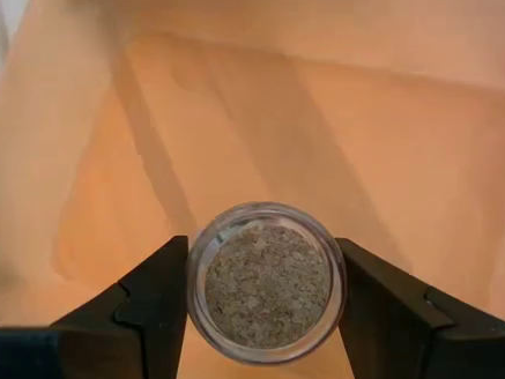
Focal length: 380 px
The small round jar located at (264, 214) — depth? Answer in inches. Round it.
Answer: That's 4 inches.
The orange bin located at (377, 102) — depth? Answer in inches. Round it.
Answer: That's 8 inches.
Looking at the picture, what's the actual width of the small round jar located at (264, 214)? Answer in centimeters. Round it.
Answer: That'd be about 4 centimeters.
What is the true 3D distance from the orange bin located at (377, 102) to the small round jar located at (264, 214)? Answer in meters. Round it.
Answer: That's roughly 0.14 meters.
